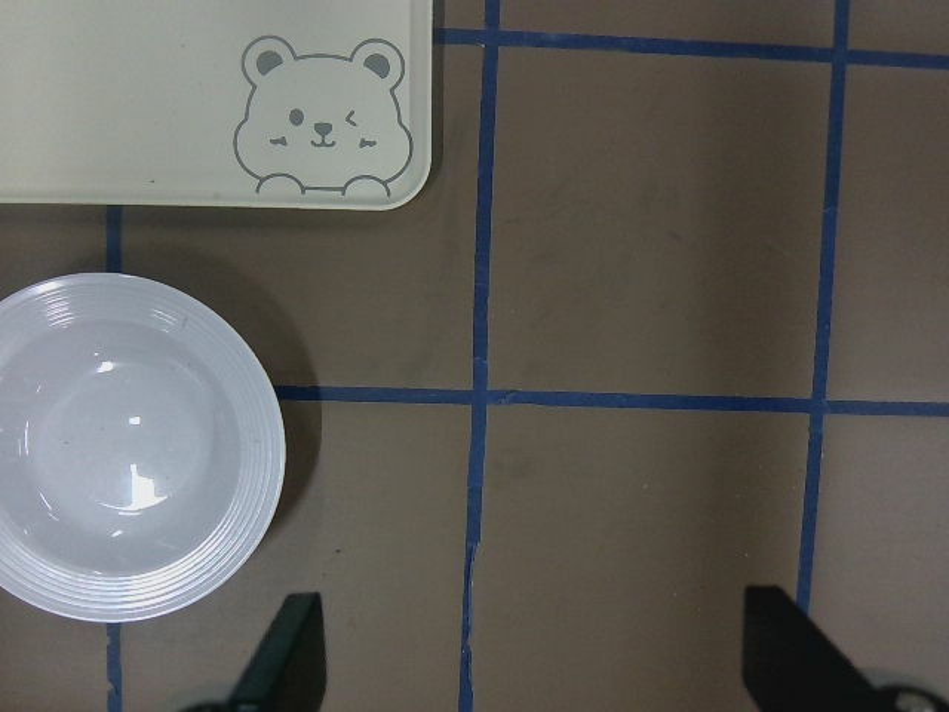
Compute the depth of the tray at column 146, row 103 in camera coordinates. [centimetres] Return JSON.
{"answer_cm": 44.6}

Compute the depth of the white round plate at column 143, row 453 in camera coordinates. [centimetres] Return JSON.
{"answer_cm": 46.4}

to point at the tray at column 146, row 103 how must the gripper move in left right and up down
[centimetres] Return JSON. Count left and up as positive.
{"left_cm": 22.8, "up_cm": 18.9}

